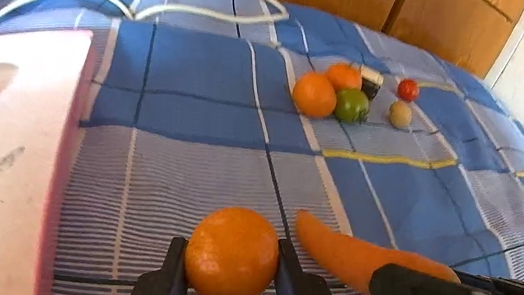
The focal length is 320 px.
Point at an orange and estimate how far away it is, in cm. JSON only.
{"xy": [231, 256], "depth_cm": 9.6}
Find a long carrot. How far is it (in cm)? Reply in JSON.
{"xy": [352, 259], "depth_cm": 13.7}
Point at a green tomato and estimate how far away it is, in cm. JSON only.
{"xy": [352, 102], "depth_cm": 25.9}
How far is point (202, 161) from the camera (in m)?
0.202
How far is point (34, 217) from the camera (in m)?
0.142
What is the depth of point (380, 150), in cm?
25.8
